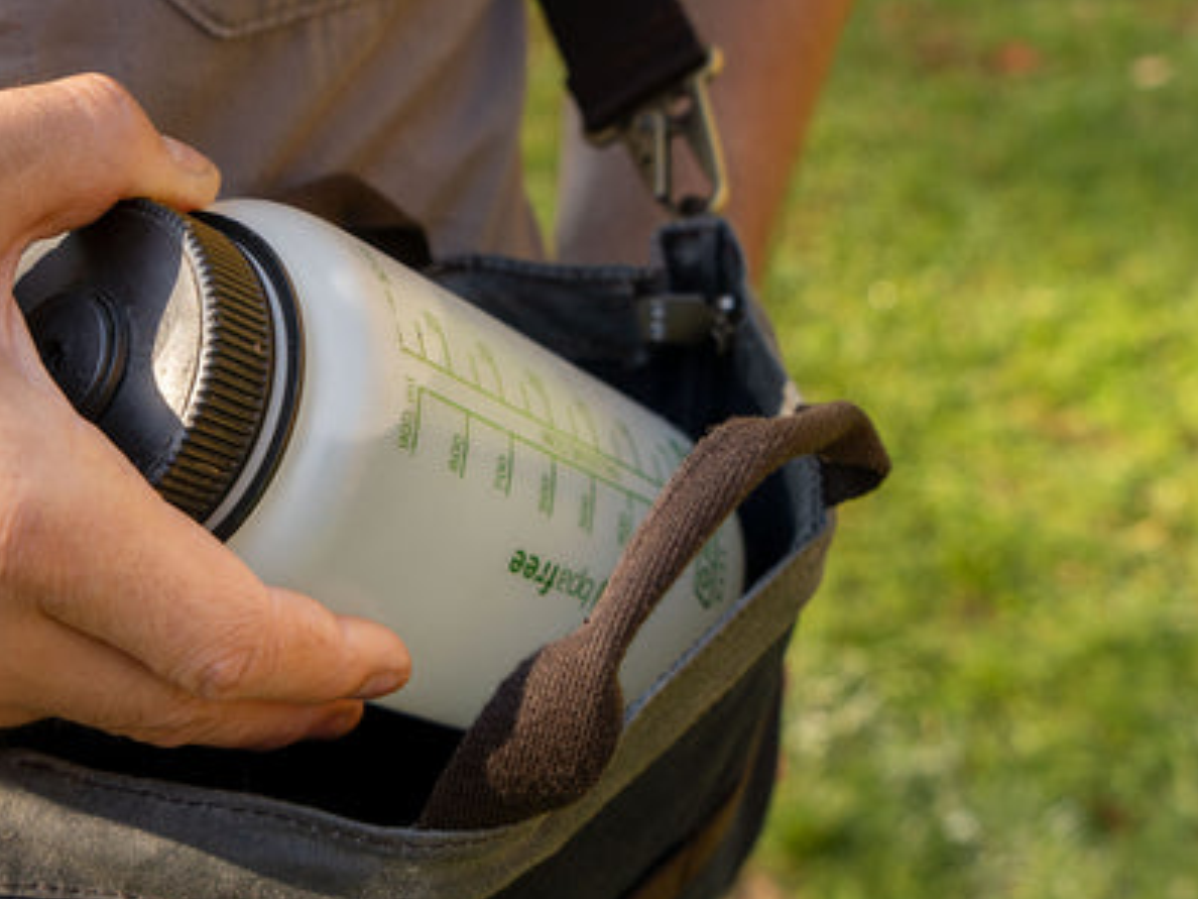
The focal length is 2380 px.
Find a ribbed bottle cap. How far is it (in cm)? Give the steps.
Location: (158, 343)
Endpoints: (98, 222), (228, 488)
Span in the image = sqrt((228 - 98)**2 + (488 - 222)**2) = 296 px
True span ~ 6.6 cm
Depth = focal length * true span / span in the image = 2380 * 6.6 / 296 = 53.1 cm
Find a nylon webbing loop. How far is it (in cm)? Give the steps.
Location: (585, 664)
Endpoints: (446, 827), (827, 404)
Span in the image = sqrt((827 - 446)**2 + (827 - 404)**2) = 569 px
True span ~ 13.2 cm
Depth = focal length * true span / span in the image = 2380 * 13.2 / 569 = 55.2 cm
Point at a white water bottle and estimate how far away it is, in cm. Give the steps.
Location: (367, 437)
Endpoints: (46, 255), (700, 631)
Span in the image = sqrt((700 - 46)**2 + (631 - 255)**2) = 754 px
True span ~ 17.3 cm
Depth = focal length * true span / span in the image = 2380 * 17.3 / 754 = 54.6 cm
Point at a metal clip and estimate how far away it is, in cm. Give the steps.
Location: (679, 128)
Endpoints: (679, 213), (682, 83)
Span in the image = sqrt((682 - 679)**2 + (213 - 83)**2) = 130 px
True span ~ 4.2 cm
Depth = focal length * true span / span in the image = 2380 * 4.2 / 130 = 76.9 cm
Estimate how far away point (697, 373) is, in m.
0.726
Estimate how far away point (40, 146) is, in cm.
52.3
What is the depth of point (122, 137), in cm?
53.6
